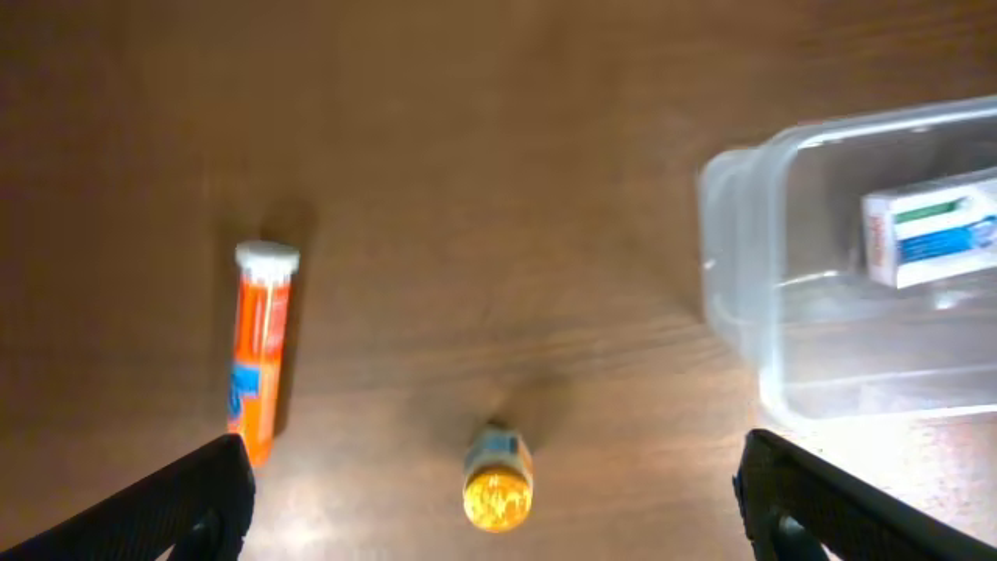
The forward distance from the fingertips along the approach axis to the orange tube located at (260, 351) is 18.0 centimetres.
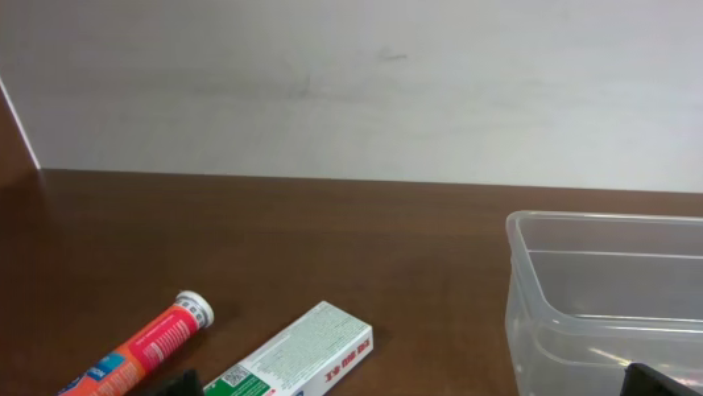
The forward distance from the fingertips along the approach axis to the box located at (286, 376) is 14.0 centimetres.
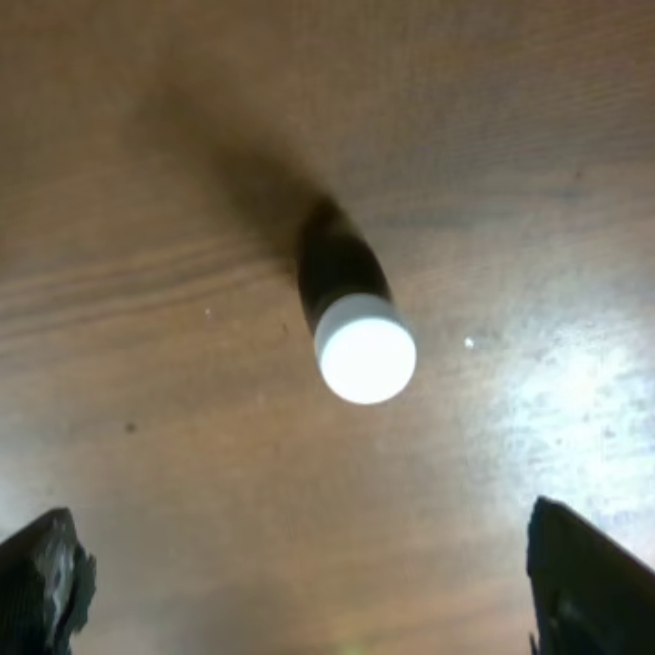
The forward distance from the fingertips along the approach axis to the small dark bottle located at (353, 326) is 8.7 centimetres.
